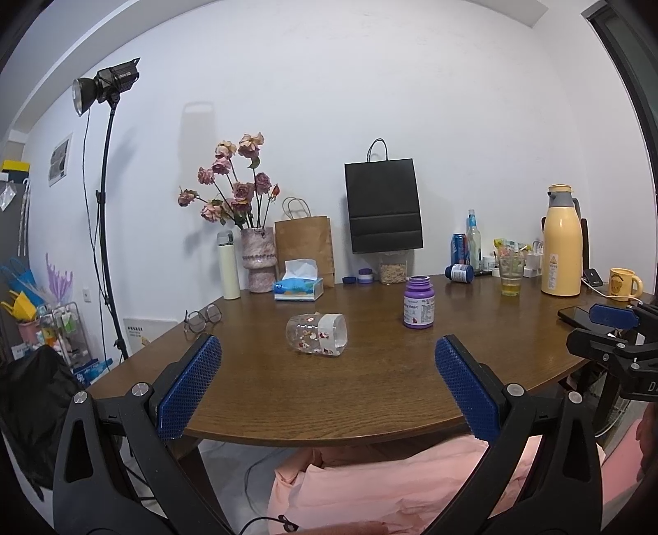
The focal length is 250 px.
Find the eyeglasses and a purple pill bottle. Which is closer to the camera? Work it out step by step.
Eyeglasses: at (202, 318), depth ≈ 55.4 cm
Purple pill bottle: at (418, 301), depth ≈ 46.1 cm
Comparison: 46.1 < 55.4
Answer: purple pill bottle
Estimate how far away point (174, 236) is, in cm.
100.0
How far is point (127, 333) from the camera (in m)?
1.067
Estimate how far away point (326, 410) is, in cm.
25.8
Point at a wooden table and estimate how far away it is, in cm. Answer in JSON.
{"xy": [370, 390], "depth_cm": 28.9}
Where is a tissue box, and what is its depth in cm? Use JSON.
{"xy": [299, 285], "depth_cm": 75.4}
